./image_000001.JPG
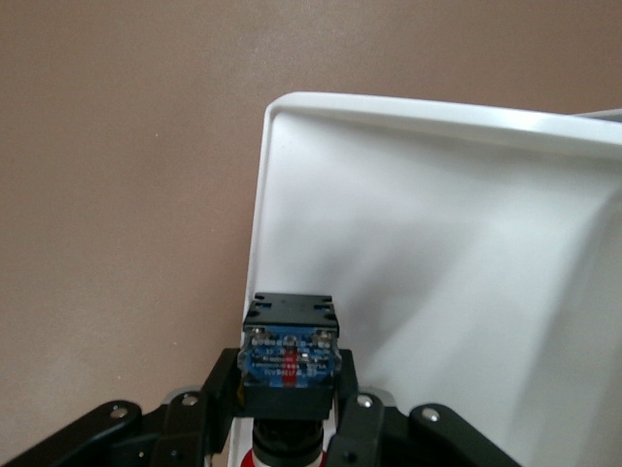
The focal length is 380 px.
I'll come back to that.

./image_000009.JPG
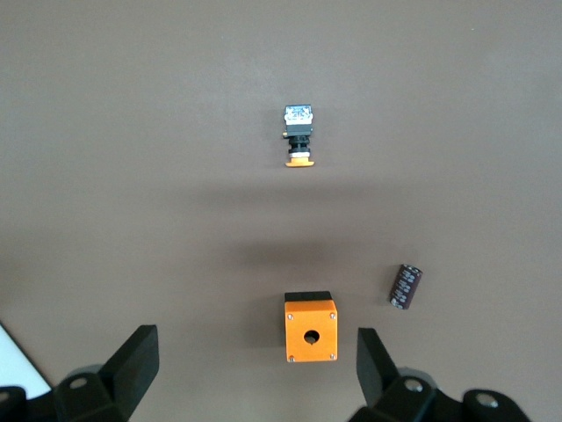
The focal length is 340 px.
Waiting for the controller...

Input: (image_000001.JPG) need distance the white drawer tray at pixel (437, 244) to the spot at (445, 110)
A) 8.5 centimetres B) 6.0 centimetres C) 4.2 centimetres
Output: B
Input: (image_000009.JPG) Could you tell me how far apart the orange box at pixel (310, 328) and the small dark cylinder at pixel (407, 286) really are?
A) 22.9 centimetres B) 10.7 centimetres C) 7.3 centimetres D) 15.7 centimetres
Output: D
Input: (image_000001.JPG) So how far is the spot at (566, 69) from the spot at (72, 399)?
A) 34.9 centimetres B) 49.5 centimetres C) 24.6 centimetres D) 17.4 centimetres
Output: B
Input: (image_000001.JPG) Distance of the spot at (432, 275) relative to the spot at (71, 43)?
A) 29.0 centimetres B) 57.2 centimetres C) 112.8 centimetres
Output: A
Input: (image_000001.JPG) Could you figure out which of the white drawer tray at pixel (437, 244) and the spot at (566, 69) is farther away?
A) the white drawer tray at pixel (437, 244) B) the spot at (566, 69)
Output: B
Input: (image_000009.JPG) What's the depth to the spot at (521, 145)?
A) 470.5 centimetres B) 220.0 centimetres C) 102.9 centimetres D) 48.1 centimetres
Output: D
